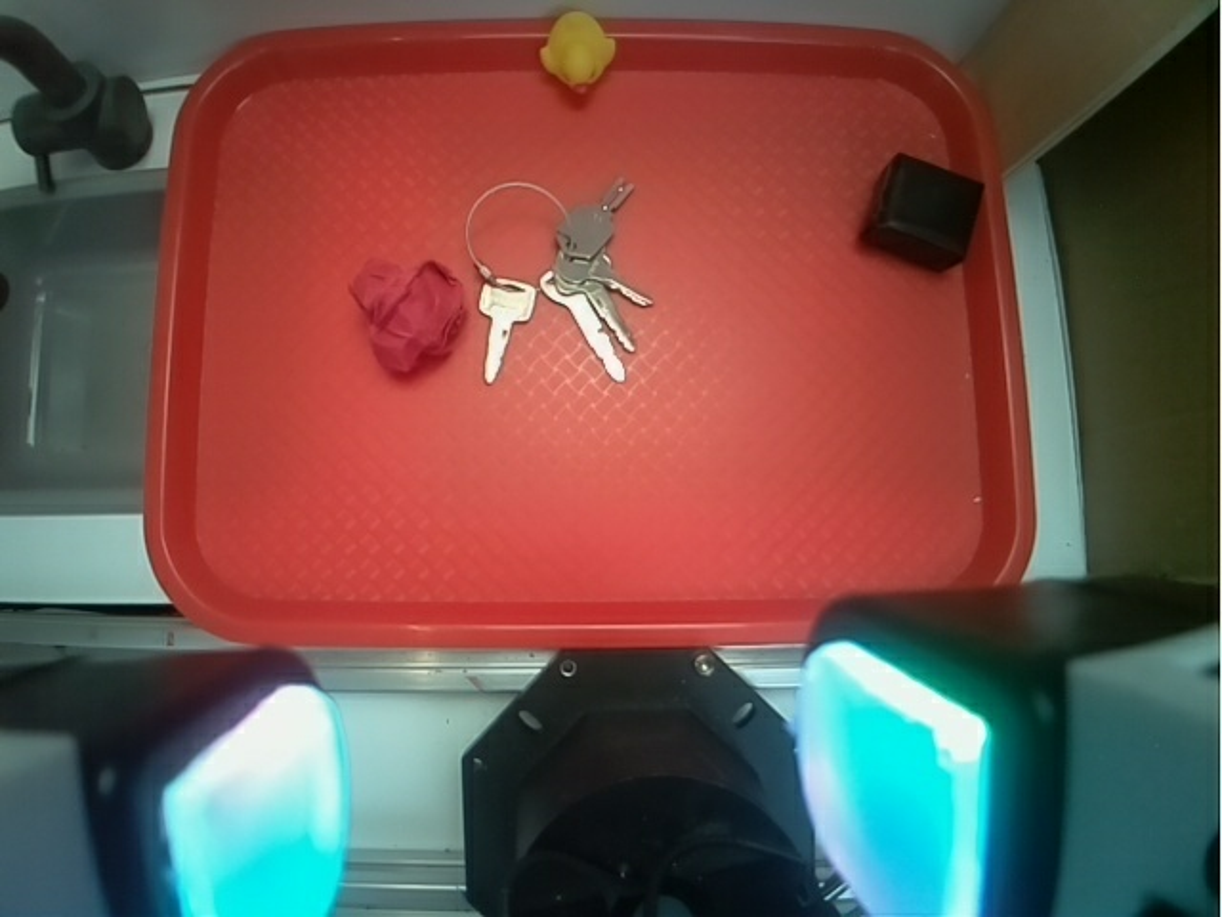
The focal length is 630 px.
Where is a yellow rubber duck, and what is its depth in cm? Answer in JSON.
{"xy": [573, 50], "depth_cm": 29.4}
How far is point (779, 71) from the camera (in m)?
0.312
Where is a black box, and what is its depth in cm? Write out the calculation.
Pixel: (921, 213)
Opposite edges: (874, 198), (973, 231)
Span in the image = sqrt((973 - 874)**2 + (231 - 198)**2) = 104 px
Actual span ~ 5.0 cm
Distance = focal length * actual span / span in the image = 630 * 5.0 / 104 = 30.3 cm
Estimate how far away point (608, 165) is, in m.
0.307
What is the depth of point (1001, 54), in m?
0.283
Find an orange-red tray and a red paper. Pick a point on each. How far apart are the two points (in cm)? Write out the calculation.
Orange-red tray: at (573, 514), depth ~ 29.2 cm
Red paper: at (409, 312), depth ~ 26.8 cm
Difference across the image ~ 11.3 cm
Depth difference = 29.2 - 26.8 = 2.4 cm
Distance = sqrt(difference across the image**2 + depth difference**2) = sqrt(11.3**2 + 2.4**2) = 11.6 cm
